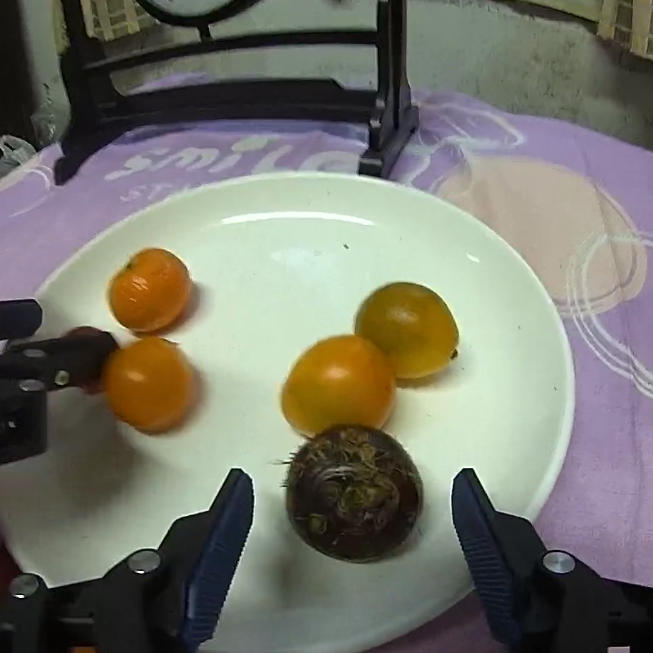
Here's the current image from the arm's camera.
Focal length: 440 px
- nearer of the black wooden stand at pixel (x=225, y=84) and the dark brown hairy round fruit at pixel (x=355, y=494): the dark brown hairy round fruit
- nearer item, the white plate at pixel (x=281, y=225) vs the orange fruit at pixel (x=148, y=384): the orange fruit
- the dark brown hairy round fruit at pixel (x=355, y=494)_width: 4.2 cm
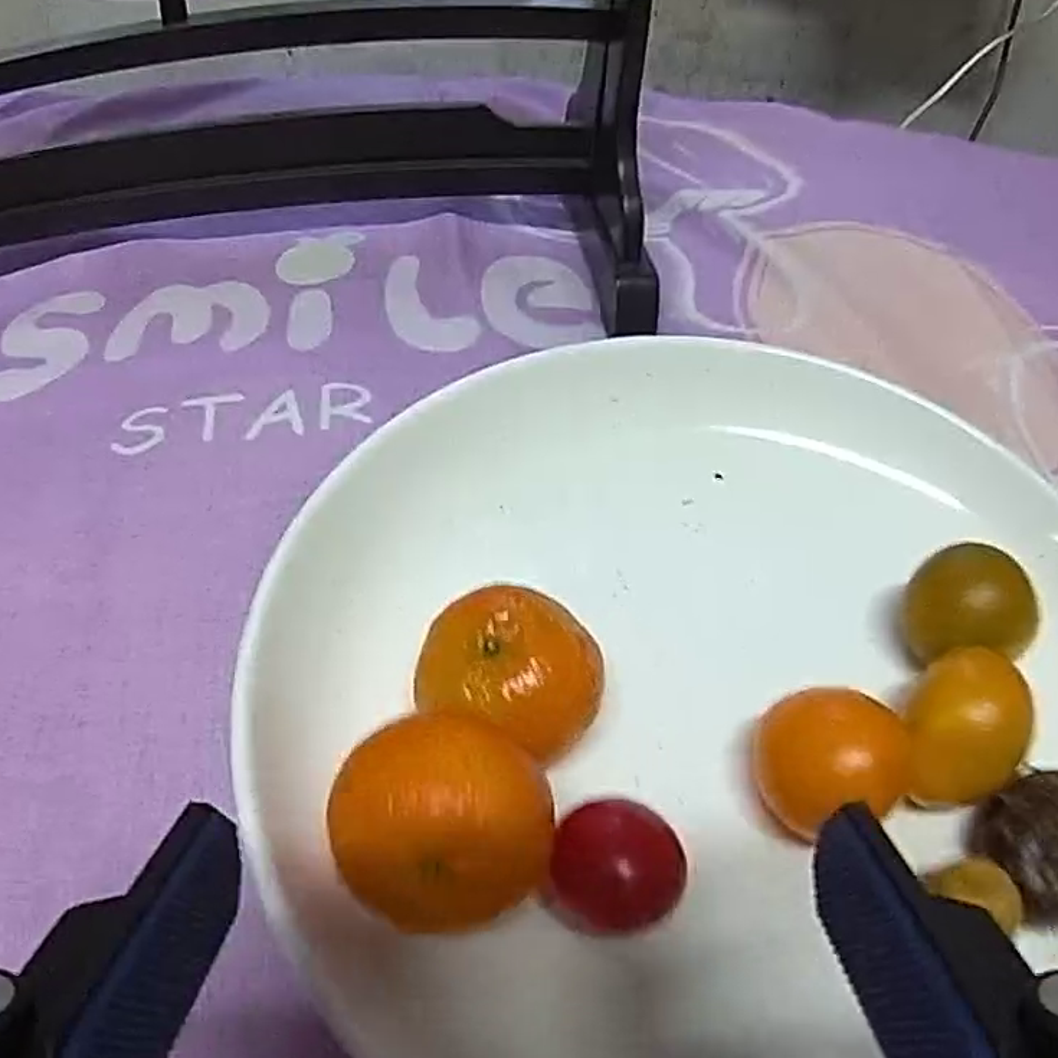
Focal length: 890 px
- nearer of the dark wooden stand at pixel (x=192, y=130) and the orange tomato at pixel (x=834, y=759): the orange tomato
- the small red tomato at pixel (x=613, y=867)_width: 2.9 cm
